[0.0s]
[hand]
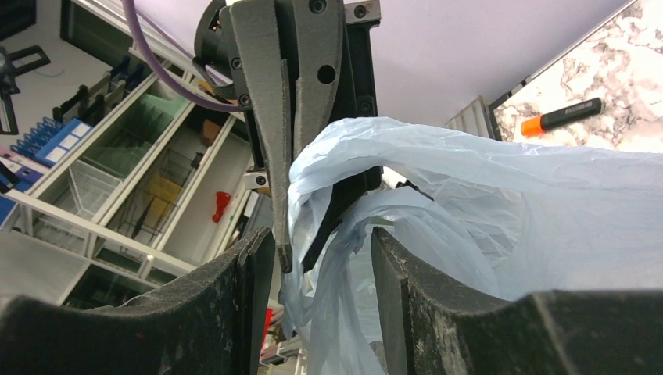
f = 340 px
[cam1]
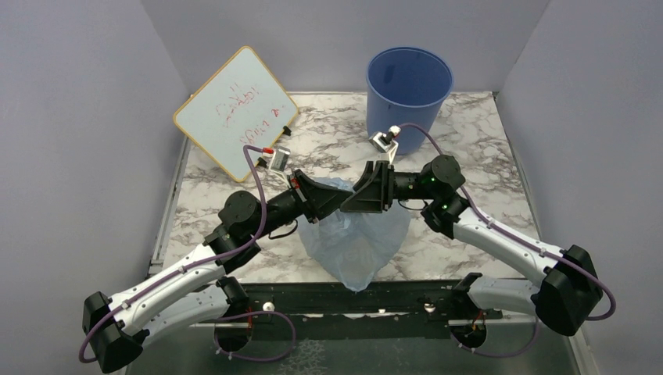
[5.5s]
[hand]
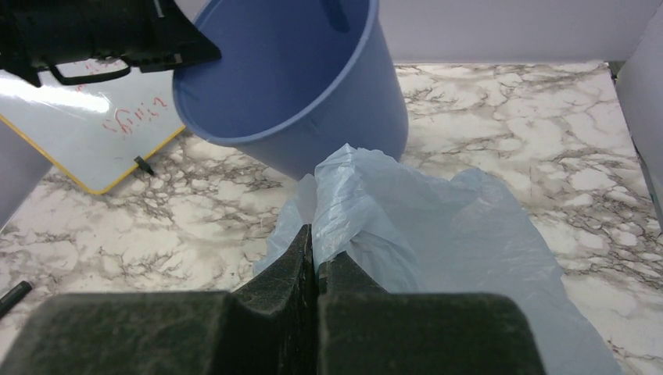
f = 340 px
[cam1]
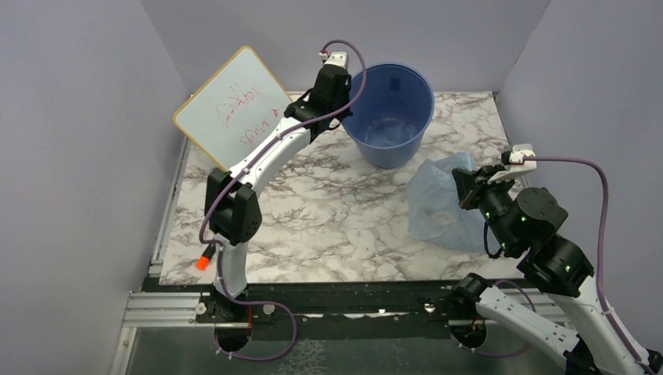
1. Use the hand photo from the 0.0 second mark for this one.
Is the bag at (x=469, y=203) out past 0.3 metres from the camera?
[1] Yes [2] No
[2] No
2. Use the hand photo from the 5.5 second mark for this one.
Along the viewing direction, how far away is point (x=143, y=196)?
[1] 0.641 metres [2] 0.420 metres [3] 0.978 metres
[1] 0.641 metres
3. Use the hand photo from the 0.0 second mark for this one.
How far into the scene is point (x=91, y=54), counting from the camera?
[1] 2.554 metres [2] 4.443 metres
[1] 2.554 metres
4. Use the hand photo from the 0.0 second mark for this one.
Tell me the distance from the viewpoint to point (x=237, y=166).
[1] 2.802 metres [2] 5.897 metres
[1] 2.802 metres
